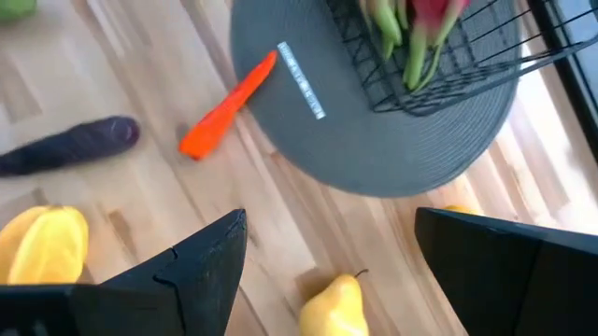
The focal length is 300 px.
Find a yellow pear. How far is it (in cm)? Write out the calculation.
Pixel: (333, 306)
Edge pixels: (305, 303), (362, 302)
Apparent size = sqrt((362 - 305)^2 + (303 - 302)^2) = 57 px
True size ≈ 6.1 cm
Depth = focal length * true size / apparent size = 300 * 6.1 / 57 = 32.1 cm
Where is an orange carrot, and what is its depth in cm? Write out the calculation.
Pixel: (229, 105)
Edge pixels: (186, 155), (268, 75)
Apparent size = sqrt((268 - 186)^2 + (155 - 75)^2) = 115 px
True size ≈ 13.0 cm
Depth = focal length * true size / apparent size = 300 * 13.0 / 115 = 33.9 cm
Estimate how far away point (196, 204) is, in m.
0.340
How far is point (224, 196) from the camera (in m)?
0.345
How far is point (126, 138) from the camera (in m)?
0.300
